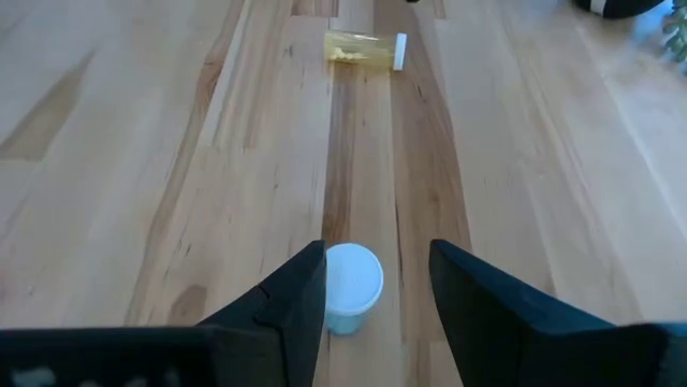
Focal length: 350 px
Prompt: Assuming they are the same real size, which would fill more of this camera's frame, the yellow bottle located at x=365, y=48 or the cap located at x=351, y=282?
Response: the cap

Prompt: If the items were listed from top to bottom as they appear in the image, would the cap located at x=351, y=282 come before the yellow bottle located at x=365, y=48?
Response: no

Prompt: A rangefinder aimed at the cap located at x=351, y=282 accidentally measured the yellow bottle located at x=365, y=48 instead. Is the resulting reading for the cap located at x=351, y=282 too high or too low?
Response: too high

Prompt: Pushing a blind up over this picture from the bottom, which disappears first: the yellow bottle located at x=365, y=48 or the cap located at x=351, y=282?
Response: the cap

